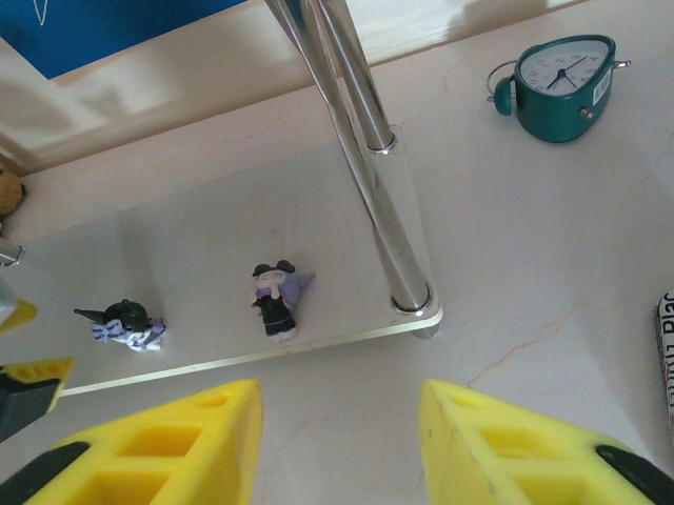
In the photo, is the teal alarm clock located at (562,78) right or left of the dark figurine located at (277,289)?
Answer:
right
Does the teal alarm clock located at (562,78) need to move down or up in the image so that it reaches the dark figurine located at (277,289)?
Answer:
down
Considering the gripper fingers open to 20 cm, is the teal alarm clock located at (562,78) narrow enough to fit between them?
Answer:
yes
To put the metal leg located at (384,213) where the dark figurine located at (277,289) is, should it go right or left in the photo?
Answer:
left
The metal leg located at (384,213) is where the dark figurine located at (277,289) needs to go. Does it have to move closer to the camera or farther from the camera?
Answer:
closer
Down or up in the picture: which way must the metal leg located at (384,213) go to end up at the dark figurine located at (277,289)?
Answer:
down
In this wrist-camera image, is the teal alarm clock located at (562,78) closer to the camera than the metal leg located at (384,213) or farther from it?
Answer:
farther
